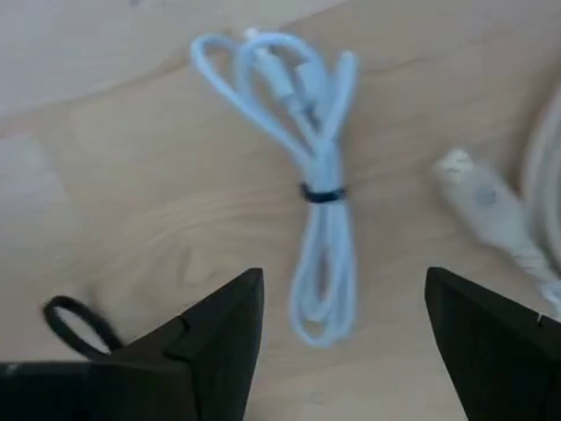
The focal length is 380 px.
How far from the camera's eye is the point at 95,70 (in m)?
0.154

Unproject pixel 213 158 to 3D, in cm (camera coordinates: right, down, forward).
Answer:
(-2.7, -2.1, 15.4)

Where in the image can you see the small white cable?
(326,166)

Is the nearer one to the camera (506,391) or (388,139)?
(506,391)

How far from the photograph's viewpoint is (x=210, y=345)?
0.219 ft

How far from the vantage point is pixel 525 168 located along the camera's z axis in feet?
0.418

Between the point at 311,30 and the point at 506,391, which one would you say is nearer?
the point at 506,391

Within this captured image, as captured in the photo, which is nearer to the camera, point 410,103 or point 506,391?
point 506,391

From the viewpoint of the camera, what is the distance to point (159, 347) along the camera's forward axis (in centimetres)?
6.4

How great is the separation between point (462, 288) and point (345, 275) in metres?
0.067

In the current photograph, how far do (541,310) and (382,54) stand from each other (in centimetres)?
12.0

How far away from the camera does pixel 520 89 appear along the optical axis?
125mm

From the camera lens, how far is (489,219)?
0.137 metres

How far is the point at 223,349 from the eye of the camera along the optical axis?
2.86 inches

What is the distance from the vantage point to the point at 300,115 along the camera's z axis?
136 millimetres

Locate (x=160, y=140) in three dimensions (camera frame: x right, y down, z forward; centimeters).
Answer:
(-4.8, -2.8, 15.7)

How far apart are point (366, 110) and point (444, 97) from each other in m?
0.028

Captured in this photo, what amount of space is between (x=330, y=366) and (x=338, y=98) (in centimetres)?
11.9
